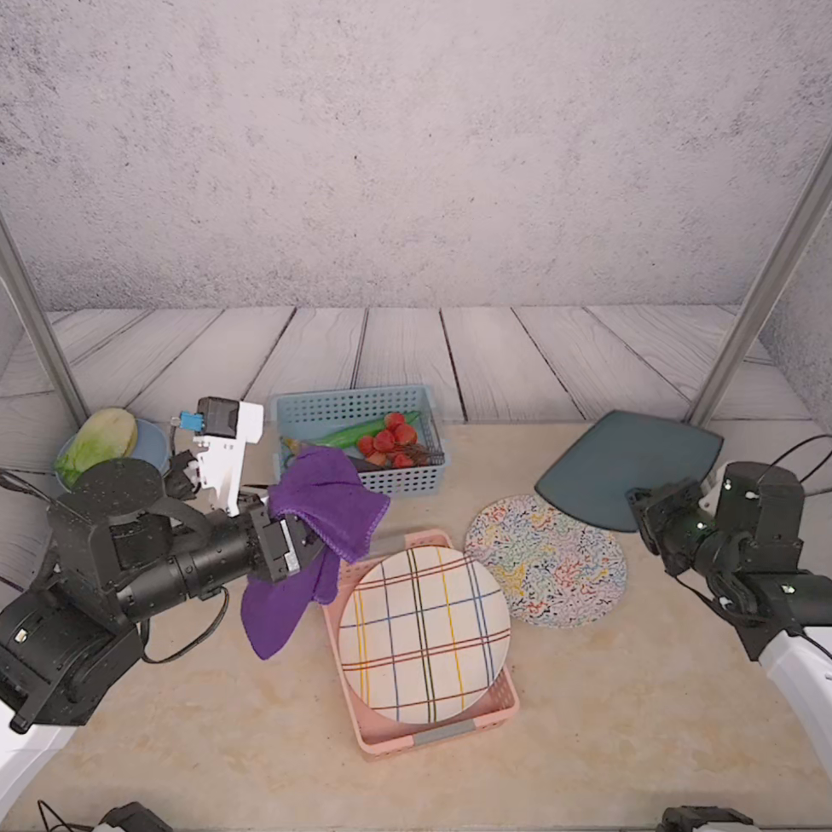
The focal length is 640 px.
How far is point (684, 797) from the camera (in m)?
0.813
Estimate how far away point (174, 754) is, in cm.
85.2
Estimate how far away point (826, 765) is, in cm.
46.9
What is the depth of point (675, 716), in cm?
87.9
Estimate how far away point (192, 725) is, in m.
0.875
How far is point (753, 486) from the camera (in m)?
0.565
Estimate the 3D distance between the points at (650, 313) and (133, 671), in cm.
100.5
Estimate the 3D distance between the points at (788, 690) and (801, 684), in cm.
1.7
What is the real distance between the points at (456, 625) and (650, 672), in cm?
29.0
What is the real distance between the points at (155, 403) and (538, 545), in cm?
75.3
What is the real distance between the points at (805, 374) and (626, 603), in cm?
44.2
